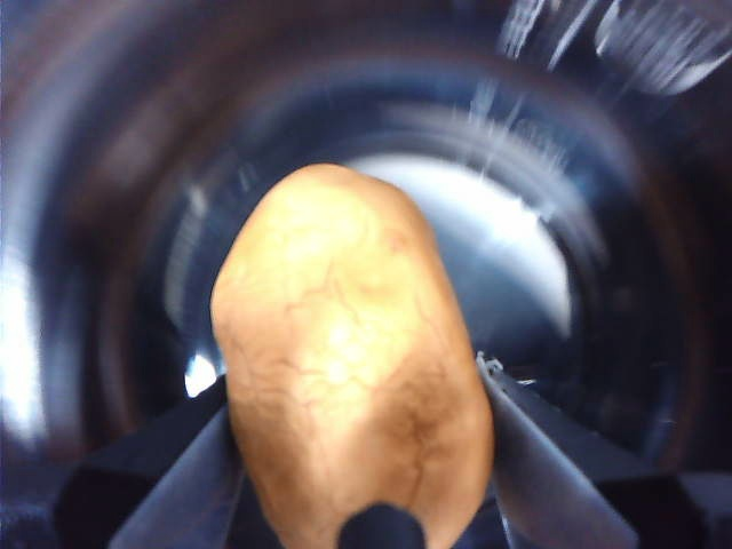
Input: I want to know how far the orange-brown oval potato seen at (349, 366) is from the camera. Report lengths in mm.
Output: 86 mm
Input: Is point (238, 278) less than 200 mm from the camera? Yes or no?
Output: yes
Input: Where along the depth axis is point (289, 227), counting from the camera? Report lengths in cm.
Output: 9.7 cm
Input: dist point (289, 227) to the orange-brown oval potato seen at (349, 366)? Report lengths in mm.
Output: 29 mm
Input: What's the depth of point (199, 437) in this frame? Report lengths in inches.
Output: 3.7 in
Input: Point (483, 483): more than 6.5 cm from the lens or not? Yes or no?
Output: yes
